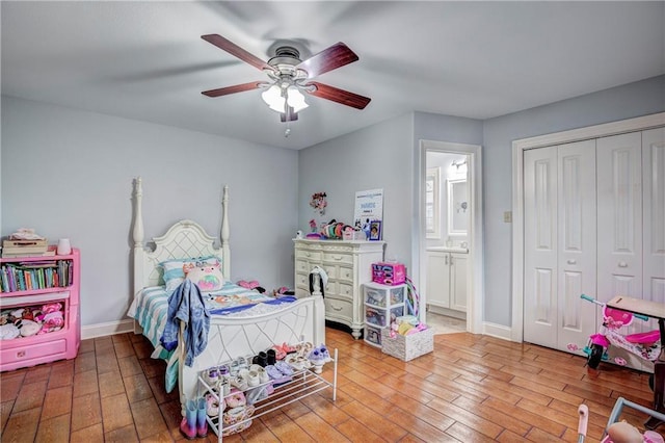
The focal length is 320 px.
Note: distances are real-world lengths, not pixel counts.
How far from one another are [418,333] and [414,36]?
2549 mm

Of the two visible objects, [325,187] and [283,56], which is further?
[325,187]

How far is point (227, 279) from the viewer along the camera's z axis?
167 inches

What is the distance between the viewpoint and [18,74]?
2.71m

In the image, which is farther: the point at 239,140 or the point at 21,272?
the point at 239,140

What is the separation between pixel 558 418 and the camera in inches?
83.1

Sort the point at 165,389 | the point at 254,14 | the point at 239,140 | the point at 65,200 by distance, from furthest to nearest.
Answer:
the point at 239,140 > the point at 65,200 > the point at 165,389 > the point at 254,14

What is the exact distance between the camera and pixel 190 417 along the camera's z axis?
189cm

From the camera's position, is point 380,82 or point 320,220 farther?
point 320,220

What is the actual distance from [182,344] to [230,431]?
0.60m

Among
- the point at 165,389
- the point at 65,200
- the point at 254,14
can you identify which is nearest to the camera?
the point at 254,14

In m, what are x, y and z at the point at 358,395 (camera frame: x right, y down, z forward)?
(0.20, 1.31, 2.38)

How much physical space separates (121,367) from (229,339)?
130cm

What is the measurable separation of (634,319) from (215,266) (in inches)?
166

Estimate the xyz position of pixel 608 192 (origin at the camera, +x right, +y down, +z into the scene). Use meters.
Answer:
(2.60, -0.27, 2.97)

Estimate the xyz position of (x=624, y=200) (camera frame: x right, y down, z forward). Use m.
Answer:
(2.67, -0.19, 2.88)

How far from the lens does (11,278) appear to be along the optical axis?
2811 mm

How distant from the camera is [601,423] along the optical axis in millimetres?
2068

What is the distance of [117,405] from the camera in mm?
2236

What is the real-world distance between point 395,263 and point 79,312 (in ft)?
11.3

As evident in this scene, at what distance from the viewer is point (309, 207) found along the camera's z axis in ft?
16.6

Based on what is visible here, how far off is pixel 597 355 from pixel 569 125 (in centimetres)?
219

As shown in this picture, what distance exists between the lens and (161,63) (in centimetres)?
248
